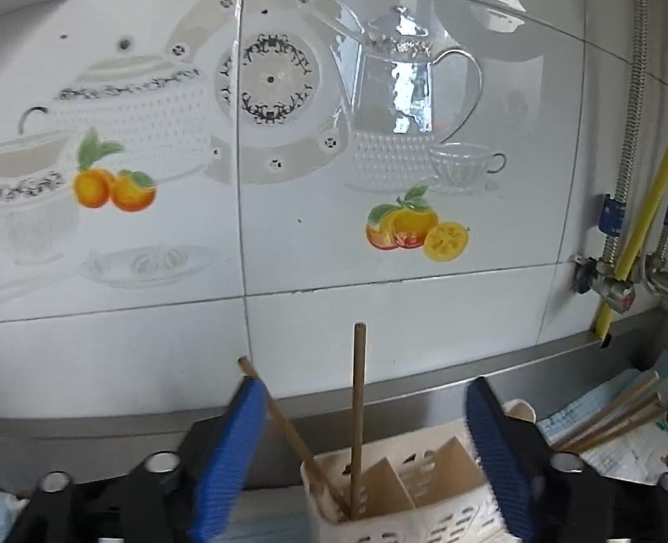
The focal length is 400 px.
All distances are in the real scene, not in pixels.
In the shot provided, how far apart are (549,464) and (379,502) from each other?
25.8cm

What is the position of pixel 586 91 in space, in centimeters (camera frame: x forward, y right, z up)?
(32.2, 25.9, 19.2)

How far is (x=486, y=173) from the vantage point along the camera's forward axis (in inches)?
12.93

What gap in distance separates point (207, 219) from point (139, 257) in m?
0.061

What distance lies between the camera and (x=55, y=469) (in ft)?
0.966

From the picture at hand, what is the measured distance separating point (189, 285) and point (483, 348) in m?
0.309

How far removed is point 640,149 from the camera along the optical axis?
0.373 metres

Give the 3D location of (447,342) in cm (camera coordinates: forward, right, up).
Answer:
(39.2, 11.7, -7.3)

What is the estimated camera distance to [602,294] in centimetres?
37.6

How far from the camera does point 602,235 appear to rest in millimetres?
403

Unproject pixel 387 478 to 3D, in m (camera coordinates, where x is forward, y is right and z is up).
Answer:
(0.274, 0.039, -0.159)

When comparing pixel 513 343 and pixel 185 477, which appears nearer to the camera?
pixel 185 477

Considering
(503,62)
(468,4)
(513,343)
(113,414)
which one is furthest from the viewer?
(513,343)

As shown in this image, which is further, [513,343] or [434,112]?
[513,343]

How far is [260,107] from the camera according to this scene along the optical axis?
10.22 inches

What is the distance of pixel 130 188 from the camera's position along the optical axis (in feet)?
0.834

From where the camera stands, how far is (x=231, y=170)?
0.271 m

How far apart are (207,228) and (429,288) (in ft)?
0.665

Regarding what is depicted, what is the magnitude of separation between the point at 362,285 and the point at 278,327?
0.263ft

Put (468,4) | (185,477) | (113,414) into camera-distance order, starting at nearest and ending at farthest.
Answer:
1. (185,477)
2. (468,4)
3. (113,414)

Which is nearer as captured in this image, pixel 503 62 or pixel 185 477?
pixel 185 477

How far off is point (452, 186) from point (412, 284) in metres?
0.095

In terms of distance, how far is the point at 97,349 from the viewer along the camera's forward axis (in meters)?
0.290
